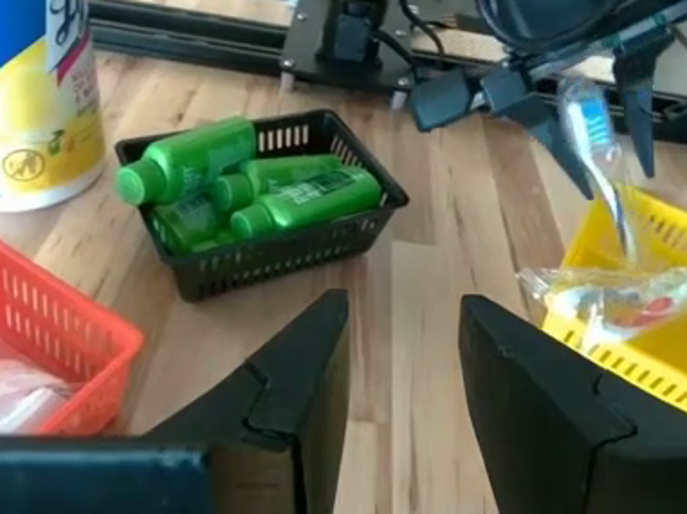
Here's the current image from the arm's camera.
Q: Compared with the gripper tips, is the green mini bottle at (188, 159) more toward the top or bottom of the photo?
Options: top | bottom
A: top
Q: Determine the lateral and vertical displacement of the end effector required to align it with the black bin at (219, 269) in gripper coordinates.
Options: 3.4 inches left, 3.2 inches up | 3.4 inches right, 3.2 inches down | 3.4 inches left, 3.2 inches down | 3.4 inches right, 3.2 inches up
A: 3.4 inches left, 3.2 inches down
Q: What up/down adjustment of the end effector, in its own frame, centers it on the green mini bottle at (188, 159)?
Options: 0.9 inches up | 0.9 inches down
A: 0.9 inches down
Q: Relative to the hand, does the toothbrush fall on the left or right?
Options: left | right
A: right
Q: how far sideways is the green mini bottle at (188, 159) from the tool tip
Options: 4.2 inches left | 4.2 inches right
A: 4.2 inches left
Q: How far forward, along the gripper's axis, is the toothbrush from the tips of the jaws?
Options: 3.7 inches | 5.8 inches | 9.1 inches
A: 9.1 inches
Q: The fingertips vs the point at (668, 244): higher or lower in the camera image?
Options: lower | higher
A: lower
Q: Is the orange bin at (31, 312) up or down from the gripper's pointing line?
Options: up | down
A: down
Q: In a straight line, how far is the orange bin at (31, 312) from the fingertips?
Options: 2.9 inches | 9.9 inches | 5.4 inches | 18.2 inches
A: 9.9 inches
